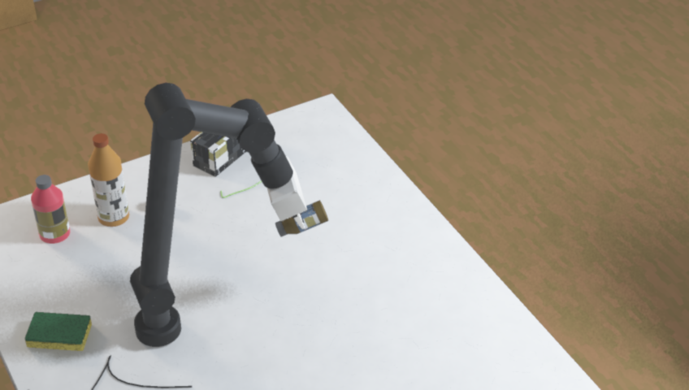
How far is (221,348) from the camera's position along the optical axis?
2310 millimetres

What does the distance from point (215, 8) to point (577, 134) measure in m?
1.499

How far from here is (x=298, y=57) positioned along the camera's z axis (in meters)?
4.489

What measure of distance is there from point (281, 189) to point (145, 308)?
13.05 inches

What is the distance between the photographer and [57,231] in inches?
98.63

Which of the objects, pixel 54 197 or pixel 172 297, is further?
pixel 54 197

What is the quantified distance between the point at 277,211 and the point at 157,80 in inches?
90.07

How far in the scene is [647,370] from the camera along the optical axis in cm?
337.8

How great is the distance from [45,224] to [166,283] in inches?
15.06

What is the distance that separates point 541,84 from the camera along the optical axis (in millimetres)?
4360

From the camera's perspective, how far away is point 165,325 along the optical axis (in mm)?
2307

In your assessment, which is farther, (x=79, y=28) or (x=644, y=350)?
(x=79, y=28)

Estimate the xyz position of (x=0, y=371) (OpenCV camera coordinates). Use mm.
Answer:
(-946, 486, 3377)

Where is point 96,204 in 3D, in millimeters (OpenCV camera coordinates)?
(-513, 19, 2536)

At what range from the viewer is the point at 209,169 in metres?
2.676

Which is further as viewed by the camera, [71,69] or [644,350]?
[71,69]

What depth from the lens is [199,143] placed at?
2650 millimetres

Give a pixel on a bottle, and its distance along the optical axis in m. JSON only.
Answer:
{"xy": [49, 211], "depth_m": 2.466}
